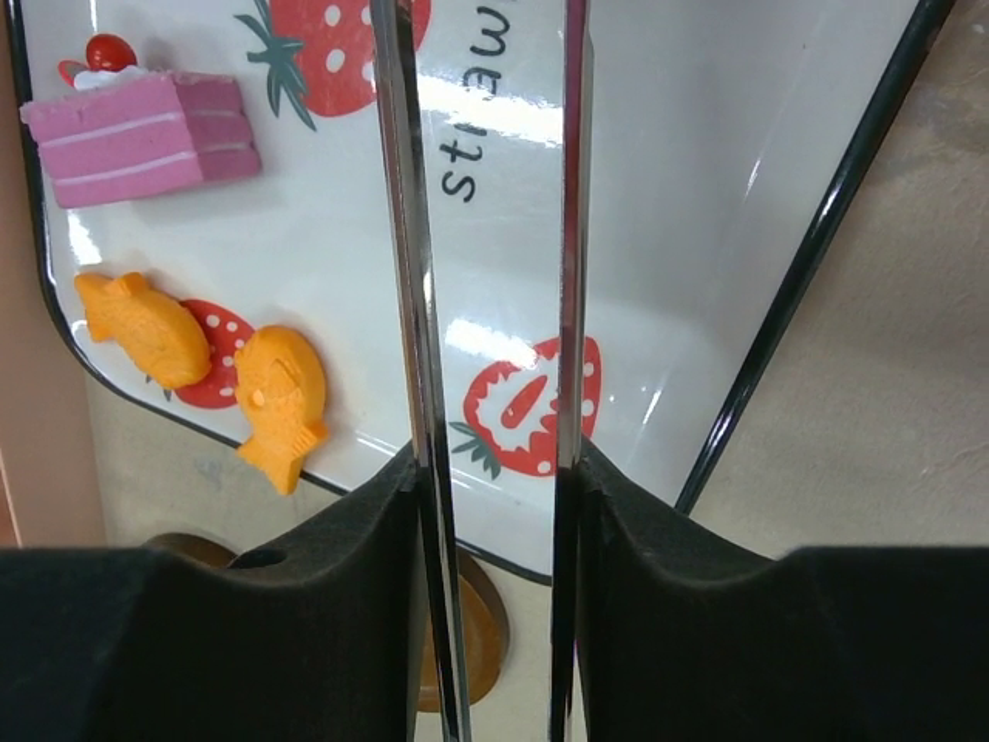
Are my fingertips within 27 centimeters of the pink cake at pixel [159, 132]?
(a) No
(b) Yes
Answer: b
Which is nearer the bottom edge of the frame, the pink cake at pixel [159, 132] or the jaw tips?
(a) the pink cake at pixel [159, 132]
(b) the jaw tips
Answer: b
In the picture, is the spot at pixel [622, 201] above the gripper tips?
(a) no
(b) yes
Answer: b
